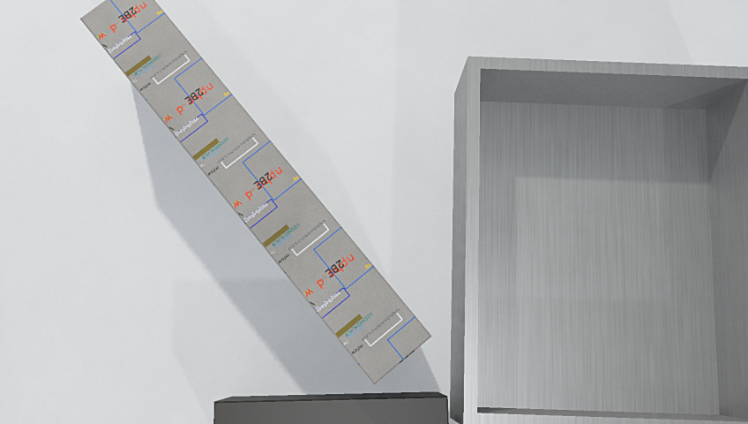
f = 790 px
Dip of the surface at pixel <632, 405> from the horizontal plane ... 0°
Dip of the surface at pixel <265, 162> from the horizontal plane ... 0°
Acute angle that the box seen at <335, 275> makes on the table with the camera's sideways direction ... 51°
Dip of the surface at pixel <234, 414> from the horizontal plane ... 0°
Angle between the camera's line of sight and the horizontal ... 79°
